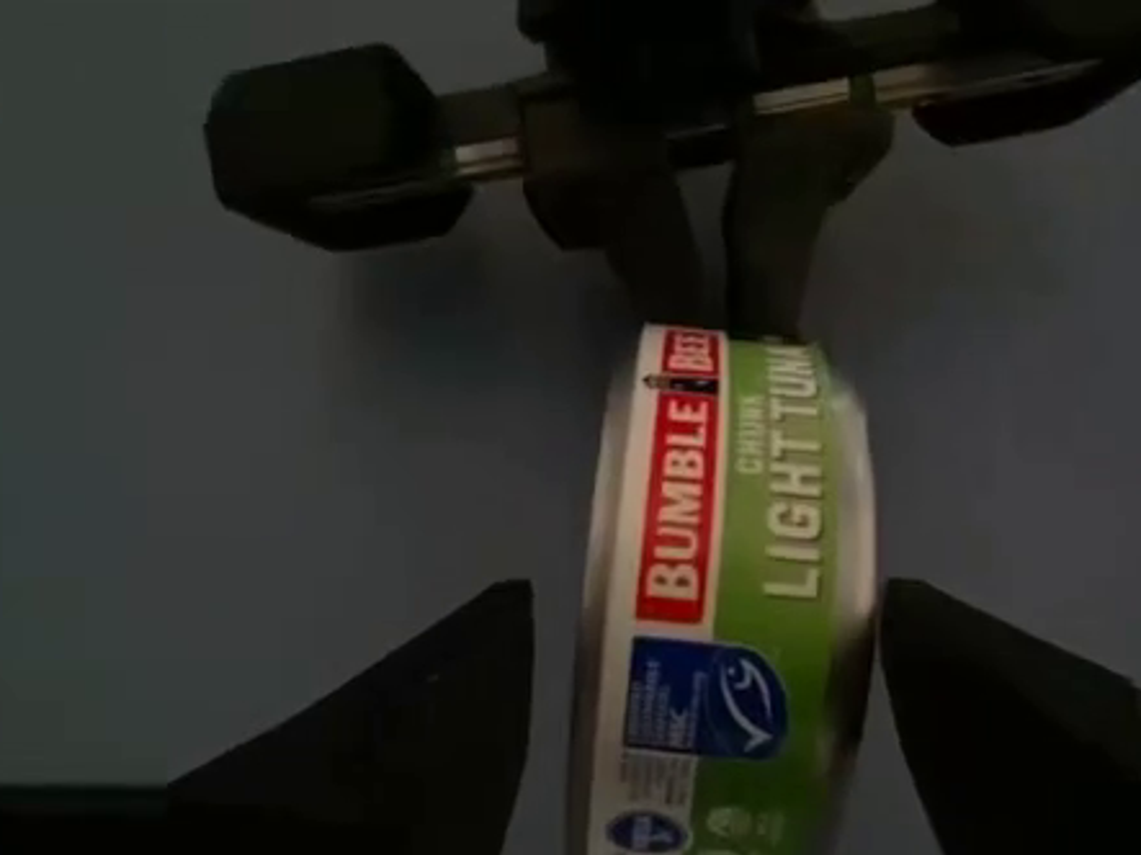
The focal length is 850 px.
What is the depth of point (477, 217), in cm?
22.5
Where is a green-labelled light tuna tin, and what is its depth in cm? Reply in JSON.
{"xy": [727, 621], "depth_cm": 9.3}
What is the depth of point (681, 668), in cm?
9.3
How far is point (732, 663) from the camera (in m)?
0.09
